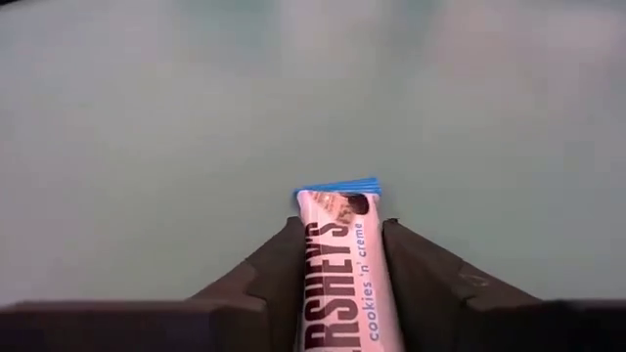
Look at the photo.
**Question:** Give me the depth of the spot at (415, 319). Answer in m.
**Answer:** about 0.079 meters

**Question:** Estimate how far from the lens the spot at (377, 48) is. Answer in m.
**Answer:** about 0.166 meters

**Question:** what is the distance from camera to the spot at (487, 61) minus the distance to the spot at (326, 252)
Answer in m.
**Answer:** about 0.067 meters

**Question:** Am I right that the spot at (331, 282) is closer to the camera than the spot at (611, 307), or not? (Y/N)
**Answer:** N

